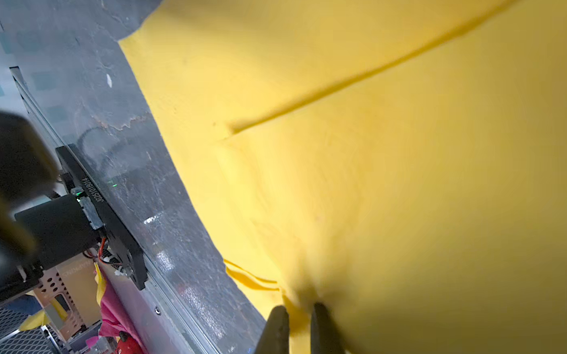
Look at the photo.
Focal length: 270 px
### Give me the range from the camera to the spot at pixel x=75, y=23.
16.5 cm

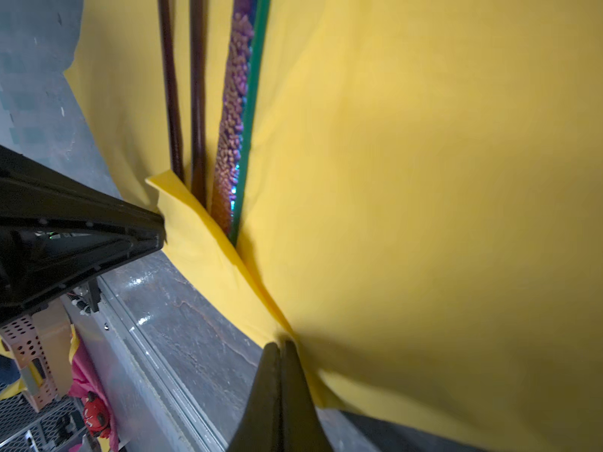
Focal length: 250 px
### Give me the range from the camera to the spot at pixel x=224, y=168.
8.6 cm

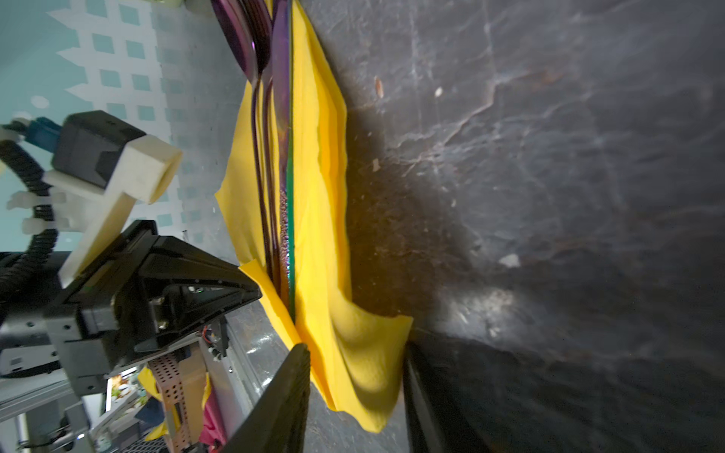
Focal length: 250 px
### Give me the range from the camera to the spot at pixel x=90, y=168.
13.5 cm

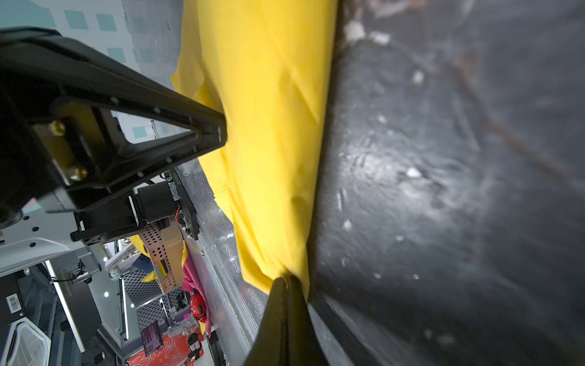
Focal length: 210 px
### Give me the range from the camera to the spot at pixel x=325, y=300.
8.3 cm

